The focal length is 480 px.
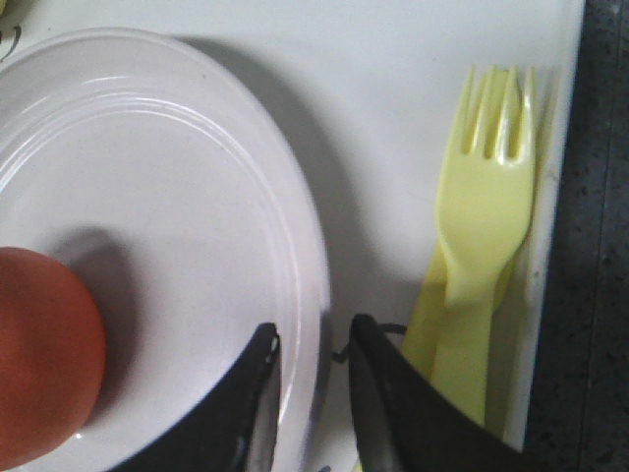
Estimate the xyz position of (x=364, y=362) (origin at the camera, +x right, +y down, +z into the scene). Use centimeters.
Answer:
(1.1, 2.9, 10.1)

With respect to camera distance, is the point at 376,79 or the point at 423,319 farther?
the point at 376,79

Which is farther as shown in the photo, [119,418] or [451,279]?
[119,418]

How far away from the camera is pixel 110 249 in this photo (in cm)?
19.1

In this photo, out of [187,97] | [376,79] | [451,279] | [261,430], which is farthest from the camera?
[187,97]

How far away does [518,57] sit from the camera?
144 mm

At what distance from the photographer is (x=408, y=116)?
0.157 meters

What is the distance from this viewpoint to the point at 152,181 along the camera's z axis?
18.9 centimetres

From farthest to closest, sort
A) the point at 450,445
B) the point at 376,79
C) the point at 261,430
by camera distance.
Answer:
1. the point at 376,79
2. the point at 261,430
3. the point at 450,445

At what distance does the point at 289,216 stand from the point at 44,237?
11.1 centimetres

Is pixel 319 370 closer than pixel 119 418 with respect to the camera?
Yes

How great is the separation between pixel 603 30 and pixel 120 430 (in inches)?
8.19

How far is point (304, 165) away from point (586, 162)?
8.6cm

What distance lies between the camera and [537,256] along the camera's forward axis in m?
0.130

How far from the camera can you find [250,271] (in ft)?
0.554

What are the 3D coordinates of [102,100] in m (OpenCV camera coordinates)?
(-0.087, -0.051, 0.202)

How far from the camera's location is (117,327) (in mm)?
185

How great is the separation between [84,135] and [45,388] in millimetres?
105

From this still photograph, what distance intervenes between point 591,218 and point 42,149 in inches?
8.32

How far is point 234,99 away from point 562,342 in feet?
0.437

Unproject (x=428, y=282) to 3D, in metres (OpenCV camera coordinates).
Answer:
(0.034, 0.017, 0.142)

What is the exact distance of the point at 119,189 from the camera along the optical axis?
19.4 cm

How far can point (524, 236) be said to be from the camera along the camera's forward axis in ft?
0.433
